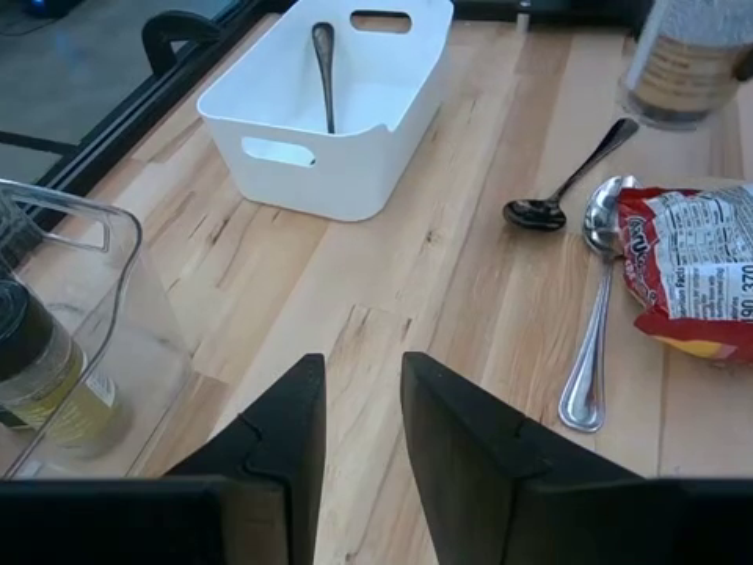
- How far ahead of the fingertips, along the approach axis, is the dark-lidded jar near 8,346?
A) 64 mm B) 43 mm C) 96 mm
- C
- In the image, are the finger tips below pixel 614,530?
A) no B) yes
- A
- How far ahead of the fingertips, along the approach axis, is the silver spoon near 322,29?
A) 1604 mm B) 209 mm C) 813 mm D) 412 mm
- D
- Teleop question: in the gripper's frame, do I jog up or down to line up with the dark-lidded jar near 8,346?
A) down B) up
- A
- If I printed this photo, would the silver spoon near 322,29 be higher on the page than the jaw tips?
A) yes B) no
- A
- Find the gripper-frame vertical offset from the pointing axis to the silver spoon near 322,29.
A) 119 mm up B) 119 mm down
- A
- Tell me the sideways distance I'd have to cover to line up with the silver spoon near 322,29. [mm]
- 13 mm to the left
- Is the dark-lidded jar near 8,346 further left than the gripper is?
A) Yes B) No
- A
